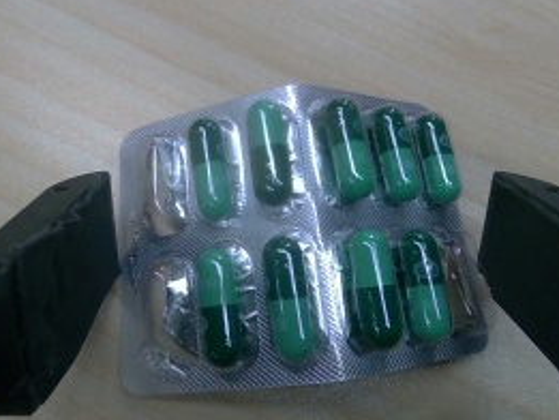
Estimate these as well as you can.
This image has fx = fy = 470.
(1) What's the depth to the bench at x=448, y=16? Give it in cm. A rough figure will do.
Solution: approximately 13 centimeters
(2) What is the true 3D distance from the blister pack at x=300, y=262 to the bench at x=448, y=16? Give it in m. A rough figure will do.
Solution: approximately 0.09 meters
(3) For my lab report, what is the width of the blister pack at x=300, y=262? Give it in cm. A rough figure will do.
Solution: approximately 7 centimeters
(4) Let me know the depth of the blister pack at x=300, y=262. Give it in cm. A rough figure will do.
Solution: approximately 9 centimeters
